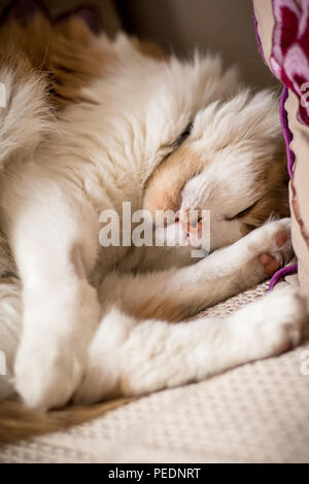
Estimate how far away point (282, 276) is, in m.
0.523
